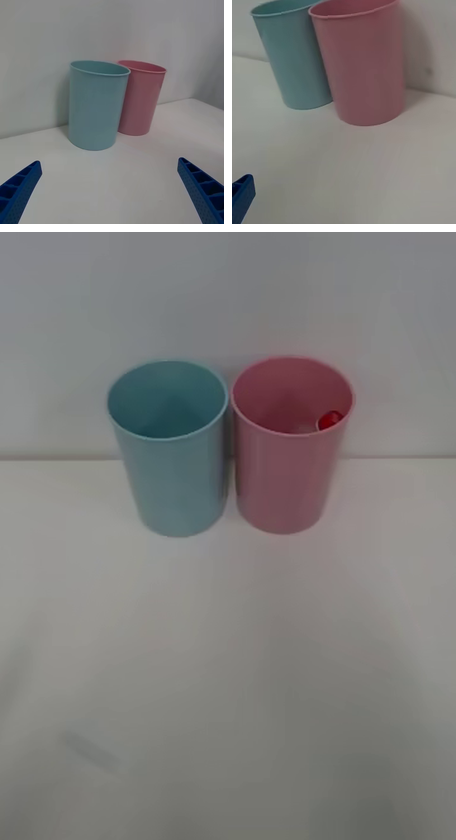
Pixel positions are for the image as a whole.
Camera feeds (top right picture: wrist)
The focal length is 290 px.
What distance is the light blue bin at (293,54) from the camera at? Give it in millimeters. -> Somewhere near 574 mm.
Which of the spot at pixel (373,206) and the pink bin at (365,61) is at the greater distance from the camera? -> The more distant is the pink bin at (365,61).
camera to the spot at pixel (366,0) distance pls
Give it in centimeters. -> 56 cm, roughly.
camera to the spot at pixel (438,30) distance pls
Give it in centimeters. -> It's roughly 54 cm from the lens.
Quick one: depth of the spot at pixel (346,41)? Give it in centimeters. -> Its depth is about 46 cm.
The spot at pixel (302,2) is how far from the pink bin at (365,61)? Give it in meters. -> I get 0.28 m.
